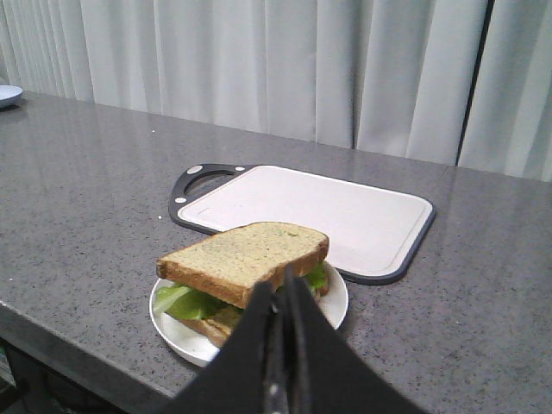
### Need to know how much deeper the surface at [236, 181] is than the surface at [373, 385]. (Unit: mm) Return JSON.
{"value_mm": 610}

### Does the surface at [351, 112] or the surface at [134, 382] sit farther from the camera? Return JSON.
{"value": "surface at [351, 112]"}

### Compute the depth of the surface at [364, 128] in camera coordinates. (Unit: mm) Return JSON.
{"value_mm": 828}

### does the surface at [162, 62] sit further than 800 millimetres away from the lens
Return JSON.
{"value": true}

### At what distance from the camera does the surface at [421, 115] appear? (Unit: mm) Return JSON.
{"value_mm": 765}

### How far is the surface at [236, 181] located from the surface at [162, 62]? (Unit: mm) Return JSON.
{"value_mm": 493}

